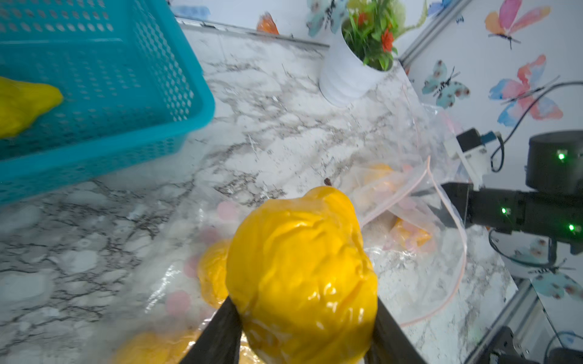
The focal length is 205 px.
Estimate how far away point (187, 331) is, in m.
0.235
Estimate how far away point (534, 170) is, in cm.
23.4
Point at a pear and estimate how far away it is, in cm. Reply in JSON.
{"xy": [299, 267], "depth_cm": 6.9}
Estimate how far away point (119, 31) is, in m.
0.307
